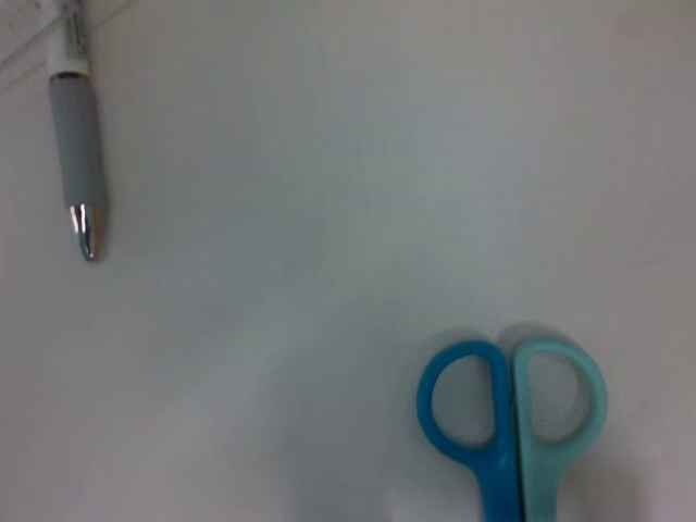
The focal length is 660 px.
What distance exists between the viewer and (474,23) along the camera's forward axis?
0.203 metres

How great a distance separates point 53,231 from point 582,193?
161 millimetres

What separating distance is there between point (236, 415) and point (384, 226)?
0.236ft

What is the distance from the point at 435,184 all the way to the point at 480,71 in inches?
1.47

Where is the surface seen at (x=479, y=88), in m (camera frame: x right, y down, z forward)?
(0.038, -0.053, 0.202)

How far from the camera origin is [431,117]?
0.202 m

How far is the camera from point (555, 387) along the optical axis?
0.193m

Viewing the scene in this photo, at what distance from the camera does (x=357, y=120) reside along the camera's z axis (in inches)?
7.98

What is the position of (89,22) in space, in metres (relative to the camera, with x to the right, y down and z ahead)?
(-0.084, -0.076, 0.210)

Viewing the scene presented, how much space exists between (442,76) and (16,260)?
0.142 m

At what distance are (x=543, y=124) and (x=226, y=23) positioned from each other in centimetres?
10.3

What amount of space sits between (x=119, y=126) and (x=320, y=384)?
10.1cm

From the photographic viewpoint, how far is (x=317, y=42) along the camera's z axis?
0.205 metres

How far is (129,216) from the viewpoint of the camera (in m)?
0.204

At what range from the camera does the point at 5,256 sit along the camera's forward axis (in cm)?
20.5

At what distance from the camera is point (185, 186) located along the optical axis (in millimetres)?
204

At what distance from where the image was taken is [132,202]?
0.204 metres

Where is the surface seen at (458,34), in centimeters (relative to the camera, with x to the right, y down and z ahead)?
(3.2, -7.0, 20.3)
